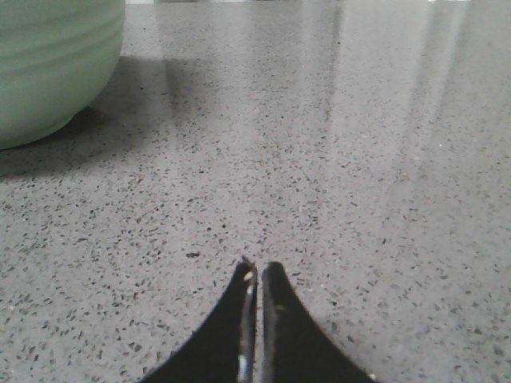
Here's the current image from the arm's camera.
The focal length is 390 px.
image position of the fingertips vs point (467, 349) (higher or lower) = higher
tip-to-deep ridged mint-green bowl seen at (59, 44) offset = 0.10 metres to the left, then 0.07 metres up, then 0.11 metres forward
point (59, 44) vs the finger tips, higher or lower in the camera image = higher
